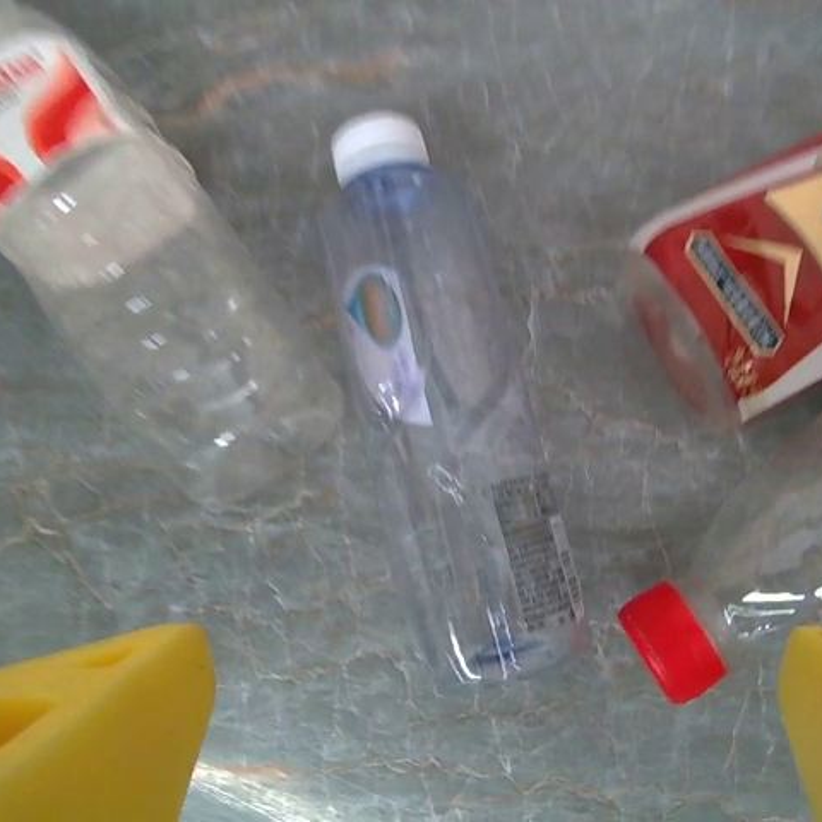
If the cap at <677, 649> is the target, which direction of camera turn would worsen the aim, left or right?
Left.

Knock the white-capped bottle at <95, 206> into the cap at <677, 649>: which way does the cap at <677, 649> go on camera, left or right?
Right.

Pulling the white-capped bottle at <95, 206> toward the side edge of the photo it's farthest from: right or left?
Right.

